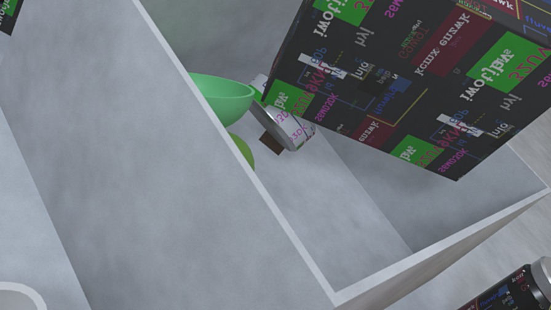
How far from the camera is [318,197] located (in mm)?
570

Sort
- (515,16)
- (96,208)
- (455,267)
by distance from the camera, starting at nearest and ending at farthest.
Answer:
(96,208) < (515,16) < (455,267)

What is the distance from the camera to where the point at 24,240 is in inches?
13.17

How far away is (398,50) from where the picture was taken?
38.6 centimetres

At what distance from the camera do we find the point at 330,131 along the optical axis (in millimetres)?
671

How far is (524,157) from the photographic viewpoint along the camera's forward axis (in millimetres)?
1225

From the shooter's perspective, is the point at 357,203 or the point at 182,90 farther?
the point at 357,203

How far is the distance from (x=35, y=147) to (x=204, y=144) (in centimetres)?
18.1

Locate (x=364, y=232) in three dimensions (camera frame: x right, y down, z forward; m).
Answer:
(0.102, 0.089, 0.575)

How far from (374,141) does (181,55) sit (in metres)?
0.205

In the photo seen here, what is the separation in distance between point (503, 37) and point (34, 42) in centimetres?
33.3

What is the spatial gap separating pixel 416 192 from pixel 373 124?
0.180 meters

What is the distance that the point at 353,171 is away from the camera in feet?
2.141

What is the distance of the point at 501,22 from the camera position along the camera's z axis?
349mm

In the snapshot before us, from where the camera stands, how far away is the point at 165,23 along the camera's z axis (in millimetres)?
449

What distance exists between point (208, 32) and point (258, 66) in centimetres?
10.6

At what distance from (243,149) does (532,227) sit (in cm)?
71.0

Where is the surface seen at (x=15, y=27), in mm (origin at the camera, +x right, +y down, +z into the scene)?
(-193, -94, 373)

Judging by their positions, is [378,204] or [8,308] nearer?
[8,308]

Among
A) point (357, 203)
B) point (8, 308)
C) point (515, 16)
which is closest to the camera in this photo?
point (8, 308)

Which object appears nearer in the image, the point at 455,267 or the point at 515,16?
the point at 515,16

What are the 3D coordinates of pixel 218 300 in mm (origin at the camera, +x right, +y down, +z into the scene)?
(-28, 72, 249)

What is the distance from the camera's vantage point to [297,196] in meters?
0.547
